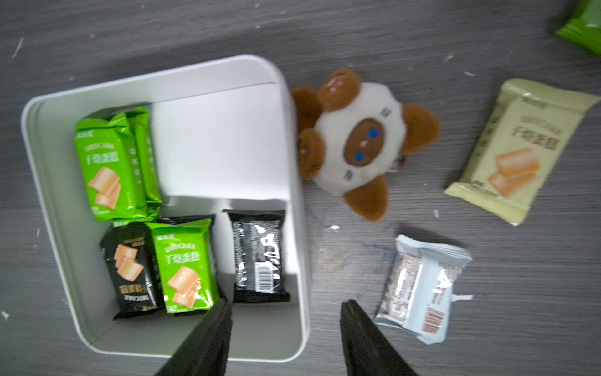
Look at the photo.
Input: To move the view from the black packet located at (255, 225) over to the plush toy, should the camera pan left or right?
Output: Right.
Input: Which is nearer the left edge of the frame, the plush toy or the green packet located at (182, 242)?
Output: The green packet.
